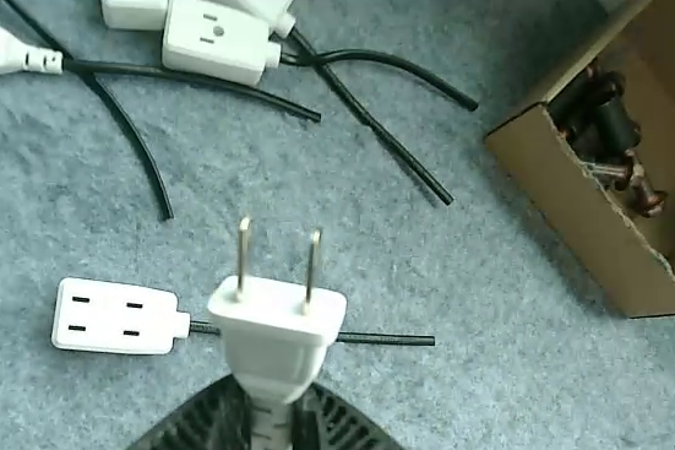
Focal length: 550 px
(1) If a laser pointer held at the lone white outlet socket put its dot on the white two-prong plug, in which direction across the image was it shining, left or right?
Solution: right
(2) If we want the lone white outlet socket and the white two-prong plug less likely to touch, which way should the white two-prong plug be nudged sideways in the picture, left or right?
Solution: right
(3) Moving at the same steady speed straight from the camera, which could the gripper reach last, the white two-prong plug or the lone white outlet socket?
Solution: the lone white outlet socket
